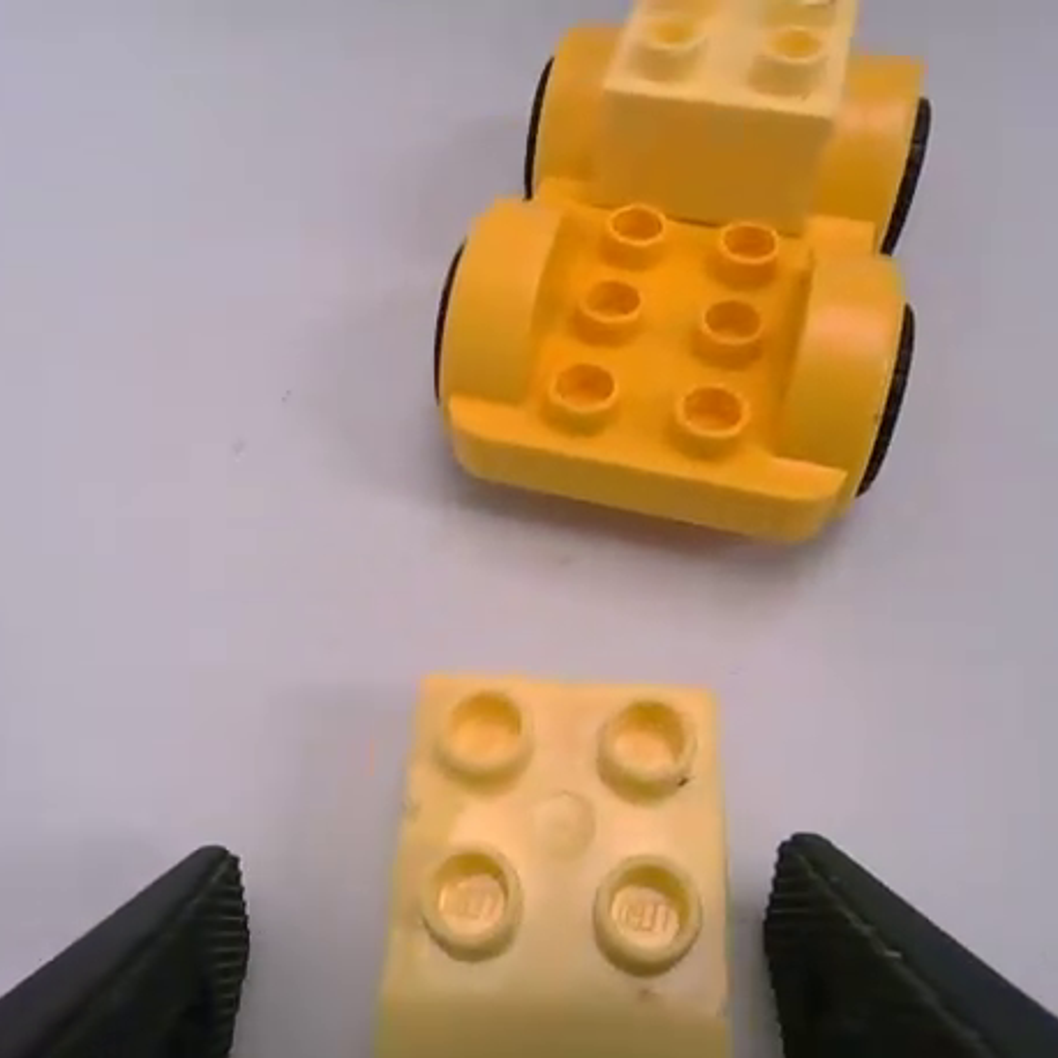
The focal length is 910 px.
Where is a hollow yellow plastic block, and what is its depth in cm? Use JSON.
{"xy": [555, 975], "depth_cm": 8.0}
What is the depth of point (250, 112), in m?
0.189
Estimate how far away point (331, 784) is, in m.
0.112
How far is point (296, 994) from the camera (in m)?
0.100
